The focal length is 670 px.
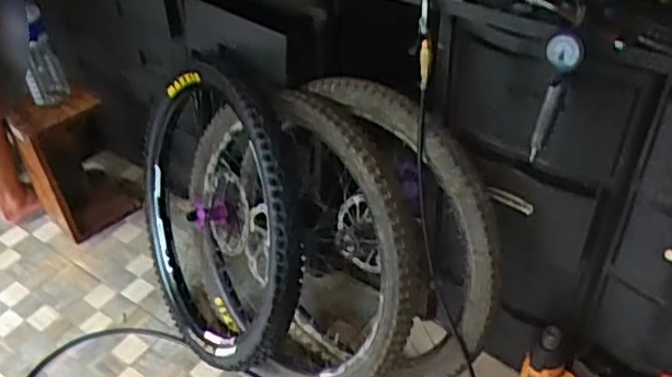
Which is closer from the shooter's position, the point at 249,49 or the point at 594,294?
the point at 594,294

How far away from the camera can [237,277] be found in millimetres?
1591

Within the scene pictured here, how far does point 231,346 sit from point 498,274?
1.921 feet

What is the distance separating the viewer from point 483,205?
1.163m

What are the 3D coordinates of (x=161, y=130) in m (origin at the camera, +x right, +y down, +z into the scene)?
(-0.452, -0.149, 1.744)

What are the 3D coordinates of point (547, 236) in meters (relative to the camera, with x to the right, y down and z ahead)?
(0.375, 0.085, 1.184)

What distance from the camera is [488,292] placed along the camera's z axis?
1209mm

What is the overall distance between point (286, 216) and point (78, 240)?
947mm

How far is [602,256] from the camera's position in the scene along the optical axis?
3.860 ft

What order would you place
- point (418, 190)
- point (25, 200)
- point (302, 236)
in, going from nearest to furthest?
1. point (302, 236)
2. point (418, 190)
3. point (25, 200)

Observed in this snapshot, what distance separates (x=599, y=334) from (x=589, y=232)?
249mm

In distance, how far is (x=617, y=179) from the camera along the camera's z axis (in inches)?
41.77

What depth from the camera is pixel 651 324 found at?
1.184 metres

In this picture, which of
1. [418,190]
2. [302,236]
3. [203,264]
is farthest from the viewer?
[203,264]

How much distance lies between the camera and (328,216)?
144.1 centimetres

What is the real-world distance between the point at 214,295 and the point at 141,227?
391 mm

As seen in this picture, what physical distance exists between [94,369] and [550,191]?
1130mm

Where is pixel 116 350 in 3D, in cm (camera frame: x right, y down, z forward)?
(-53.6, 39.6, 164.3)

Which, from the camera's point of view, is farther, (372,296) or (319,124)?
(372,296)

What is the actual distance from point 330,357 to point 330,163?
0.470 metres

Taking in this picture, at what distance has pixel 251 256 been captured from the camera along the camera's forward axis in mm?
1516

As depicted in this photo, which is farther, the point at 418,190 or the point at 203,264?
the point at 203,264

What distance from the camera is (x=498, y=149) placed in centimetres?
121.4
